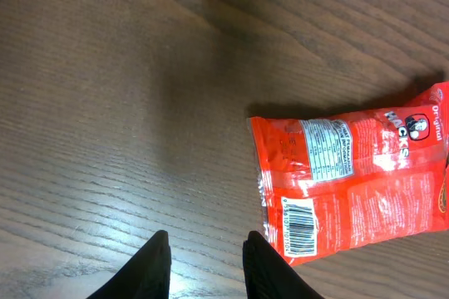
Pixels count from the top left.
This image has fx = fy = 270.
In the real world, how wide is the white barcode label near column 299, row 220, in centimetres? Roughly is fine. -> 2 centimetres
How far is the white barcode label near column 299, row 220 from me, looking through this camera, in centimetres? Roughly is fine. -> 18 centimetres
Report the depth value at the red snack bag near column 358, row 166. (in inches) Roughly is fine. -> 7 inches
